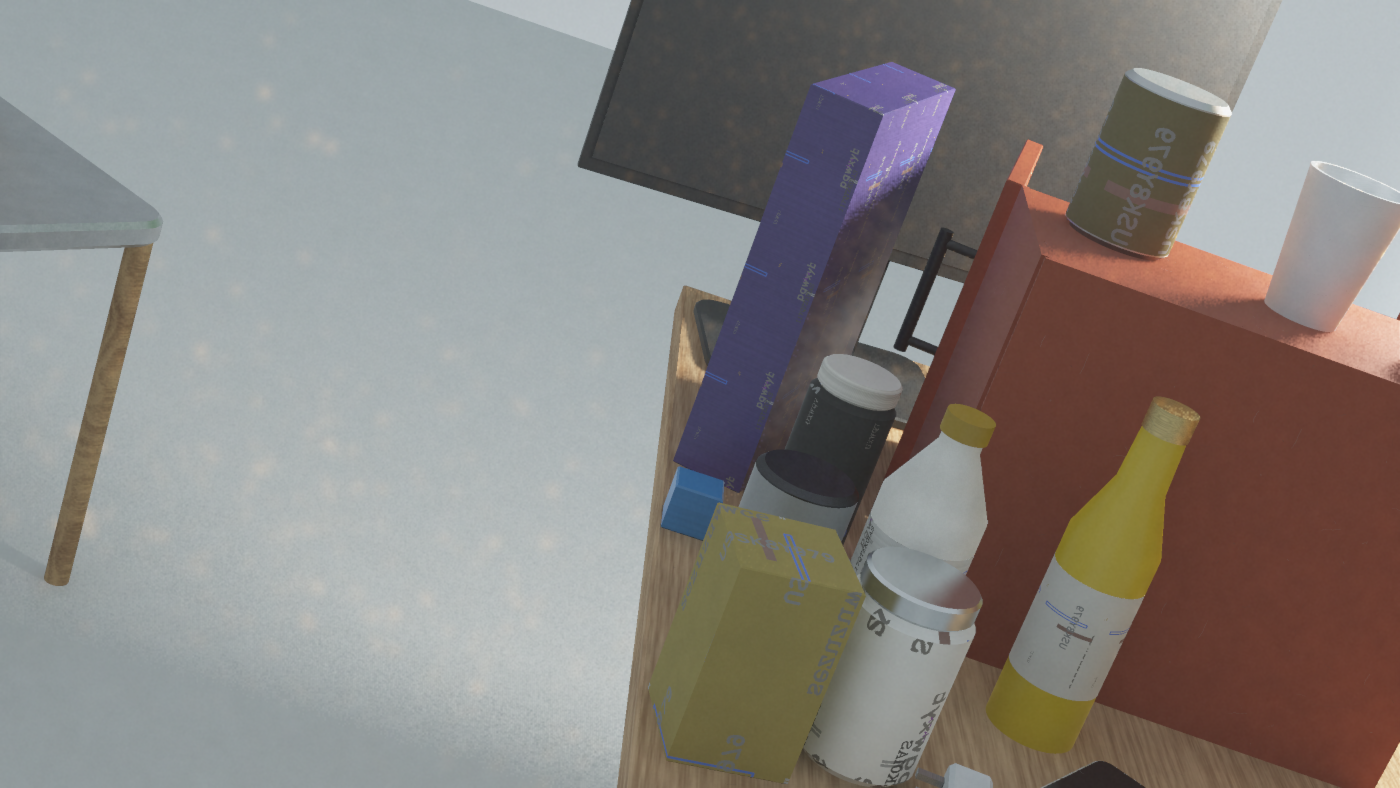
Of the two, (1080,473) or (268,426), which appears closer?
(1080,473)

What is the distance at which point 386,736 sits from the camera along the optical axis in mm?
2227

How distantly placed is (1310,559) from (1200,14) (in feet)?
1.821

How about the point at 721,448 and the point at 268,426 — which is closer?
the point at 721,448

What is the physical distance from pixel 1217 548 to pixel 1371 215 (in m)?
0.233

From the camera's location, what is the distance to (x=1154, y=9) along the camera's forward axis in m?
1.643

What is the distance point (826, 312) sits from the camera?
145.5 cm

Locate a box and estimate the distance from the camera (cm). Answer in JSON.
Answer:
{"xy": [813, 261], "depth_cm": 139.0}

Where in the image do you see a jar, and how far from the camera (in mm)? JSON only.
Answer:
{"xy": [894, 668], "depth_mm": 1100}

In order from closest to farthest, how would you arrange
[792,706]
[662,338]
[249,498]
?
[792,706] < [249,498] < [662,338]

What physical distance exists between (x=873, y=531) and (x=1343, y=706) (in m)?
0.375

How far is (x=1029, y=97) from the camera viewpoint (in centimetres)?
166.4

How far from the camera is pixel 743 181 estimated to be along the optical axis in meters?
1.672

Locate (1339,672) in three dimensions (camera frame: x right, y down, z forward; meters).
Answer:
(0.422, 0.184, 1.313)

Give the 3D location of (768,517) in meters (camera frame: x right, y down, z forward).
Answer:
(0.038, 0.069, 1.113)

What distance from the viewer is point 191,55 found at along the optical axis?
14.226ft

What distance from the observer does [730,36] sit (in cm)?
162.2

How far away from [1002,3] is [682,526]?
1.831 feet

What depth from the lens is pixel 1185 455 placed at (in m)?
1.270
